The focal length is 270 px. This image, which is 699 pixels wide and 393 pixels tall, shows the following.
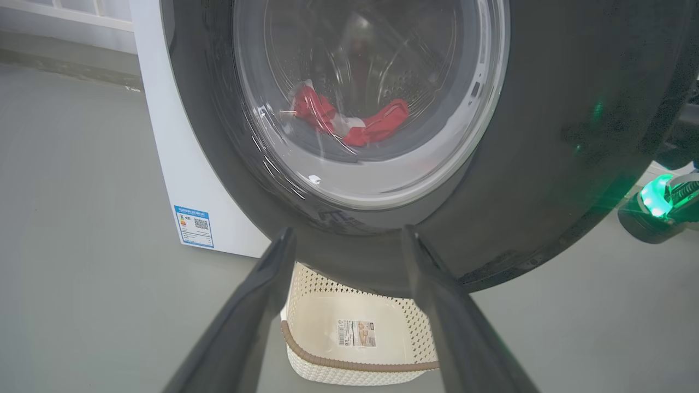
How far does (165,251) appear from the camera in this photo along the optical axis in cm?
58.7

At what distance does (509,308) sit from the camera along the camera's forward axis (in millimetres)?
651

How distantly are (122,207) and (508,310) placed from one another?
1.01m

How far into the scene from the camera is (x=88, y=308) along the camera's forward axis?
461 mm

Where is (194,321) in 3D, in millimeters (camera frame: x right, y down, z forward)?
(-287, 244, 485)

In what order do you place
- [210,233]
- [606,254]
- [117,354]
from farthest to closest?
[606,254]
[210,233]
[117,354]

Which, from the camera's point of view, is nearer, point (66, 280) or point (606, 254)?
point (66, 280)

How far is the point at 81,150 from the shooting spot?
0.79m

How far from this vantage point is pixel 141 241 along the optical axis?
59.3cm

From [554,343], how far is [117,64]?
1.77 m

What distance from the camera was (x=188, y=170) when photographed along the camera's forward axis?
460mm

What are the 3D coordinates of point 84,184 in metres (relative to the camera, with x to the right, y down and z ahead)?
(-0.716, -0.020, 0.686)

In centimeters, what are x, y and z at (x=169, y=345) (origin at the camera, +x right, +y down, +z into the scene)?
(-31.2, 26.9, 44.6)

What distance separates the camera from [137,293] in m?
0.50

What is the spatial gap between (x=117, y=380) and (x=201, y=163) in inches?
14.42

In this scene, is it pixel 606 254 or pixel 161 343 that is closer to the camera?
pixel 161 343

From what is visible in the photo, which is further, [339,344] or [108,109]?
[108,109]

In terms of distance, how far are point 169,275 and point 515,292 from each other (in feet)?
2.77

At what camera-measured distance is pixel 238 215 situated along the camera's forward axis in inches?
20.46

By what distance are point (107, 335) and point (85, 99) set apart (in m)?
1.06

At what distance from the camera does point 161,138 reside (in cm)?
42.0

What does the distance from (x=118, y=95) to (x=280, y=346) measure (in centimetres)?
126.2

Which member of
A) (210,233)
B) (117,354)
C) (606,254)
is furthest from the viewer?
(606,254)
